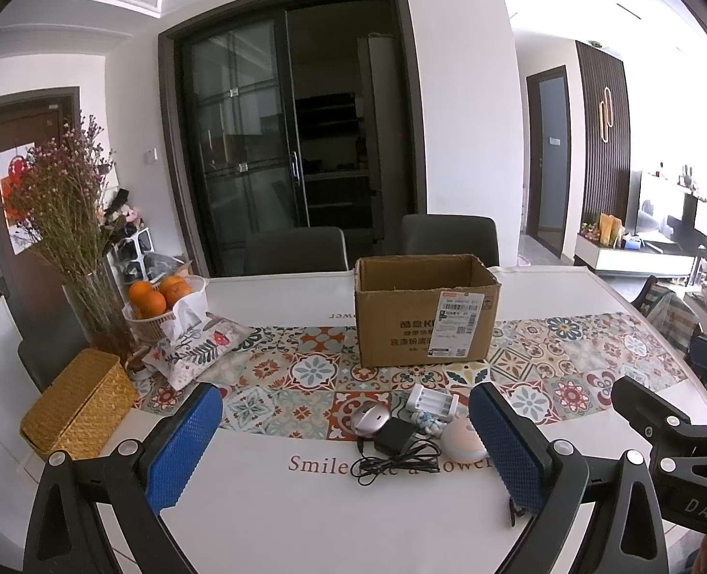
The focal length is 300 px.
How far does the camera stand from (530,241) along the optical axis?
10.697 ft

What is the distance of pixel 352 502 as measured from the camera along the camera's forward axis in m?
0.296

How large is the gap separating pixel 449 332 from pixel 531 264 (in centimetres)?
276.8

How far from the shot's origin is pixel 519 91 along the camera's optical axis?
1.243m

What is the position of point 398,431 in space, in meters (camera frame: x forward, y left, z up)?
(0.363, -0.061, -0.192)

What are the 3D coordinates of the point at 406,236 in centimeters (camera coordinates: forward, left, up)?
(104.9, -18.8, 17.9)

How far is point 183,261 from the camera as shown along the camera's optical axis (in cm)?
185.8

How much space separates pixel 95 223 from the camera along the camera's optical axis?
0.448m

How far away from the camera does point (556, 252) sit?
2.875m

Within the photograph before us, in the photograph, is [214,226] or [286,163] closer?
[286,163]

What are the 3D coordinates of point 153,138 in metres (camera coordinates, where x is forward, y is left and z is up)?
(1.485, 1.319, 1.011)

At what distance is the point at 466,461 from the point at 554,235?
402.0 centimetres

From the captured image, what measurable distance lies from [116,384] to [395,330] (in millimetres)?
522

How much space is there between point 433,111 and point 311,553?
5.739ft

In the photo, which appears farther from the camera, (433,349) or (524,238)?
(524,238)

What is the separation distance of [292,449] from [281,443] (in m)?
0.022

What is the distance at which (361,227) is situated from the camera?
3355mm

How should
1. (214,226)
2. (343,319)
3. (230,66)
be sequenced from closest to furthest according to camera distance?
1. (343,319)
2. (230,66)
3. (214,226)

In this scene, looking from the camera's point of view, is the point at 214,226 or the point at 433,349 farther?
the point at 214,226

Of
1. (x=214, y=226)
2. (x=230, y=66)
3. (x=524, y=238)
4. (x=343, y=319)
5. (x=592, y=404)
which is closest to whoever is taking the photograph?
(x=592, y=404)

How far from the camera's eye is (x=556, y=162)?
301.0cm

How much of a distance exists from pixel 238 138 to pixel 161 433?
1.934m

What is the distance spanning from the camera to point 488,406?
92 millimetres
